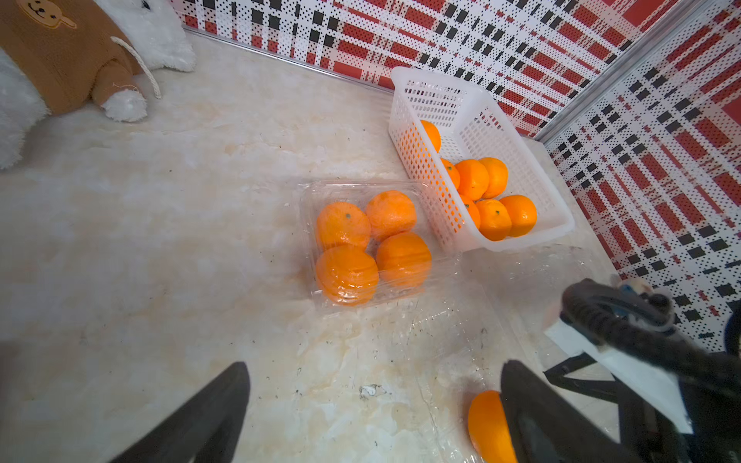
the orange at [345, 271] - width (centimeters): 6.8
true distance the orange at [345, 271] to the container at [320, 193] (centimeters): 16.3
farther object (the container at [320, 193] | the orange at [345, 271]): container
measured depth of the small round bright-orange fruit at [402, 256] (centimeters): 33.6
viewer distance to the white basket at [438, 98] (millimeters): 545
